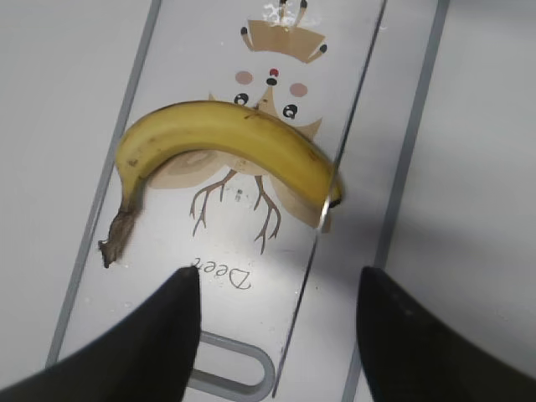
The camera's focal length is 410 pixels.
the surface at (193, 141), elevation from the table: 1.2 inches
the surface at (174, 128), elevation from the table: 1.3 inches
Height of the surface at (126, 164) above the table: 1.2 inches
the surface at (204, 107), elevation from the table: 1.4 inches
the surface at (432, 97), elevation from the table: 0.0 inches
